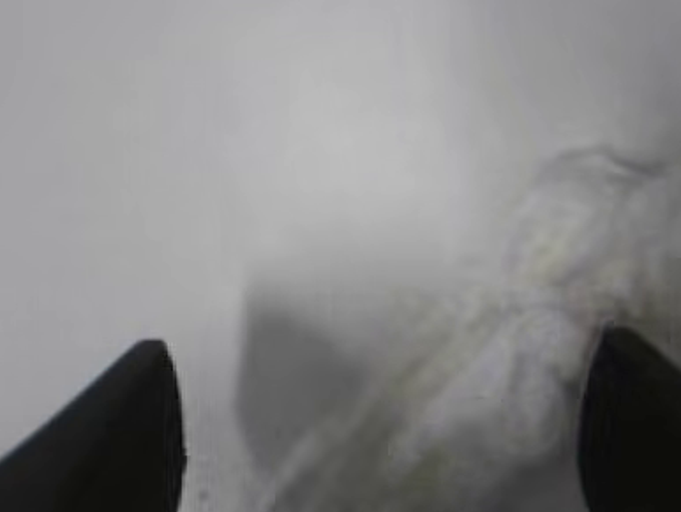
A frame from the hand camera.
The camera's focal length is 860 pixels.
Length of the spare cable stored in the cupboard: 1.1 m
Q1. The spot at pixel column 157, row 161 closer than 30 centimetres to the lens?
A1. Yes.

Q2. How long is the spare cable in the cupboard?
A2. The spare cable is 1.1 m long.

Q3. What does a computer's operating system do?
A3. It manages the computer's hardware and lets other programs run on it.

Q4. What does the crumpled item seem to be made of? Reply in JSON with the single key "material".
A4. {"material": "thin, translucent plastic film"}

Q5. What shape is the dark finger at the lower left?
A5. It is roughly a wedge that narrows to a rounded tip at the top.

Q6. Depth estimate for the wad at column 530, row 362, please. Measure in cm.
A6. 12.0 centimetres.

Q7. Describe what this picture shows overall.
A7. This is a blurry close-up of a pale grey surface with a crumpled, whitish, partly see-through material at the lower right. Two dark gripper fingers reach in from the bottom left and bottom right. A soft grey shadow or darker patch lies near the lower middle.

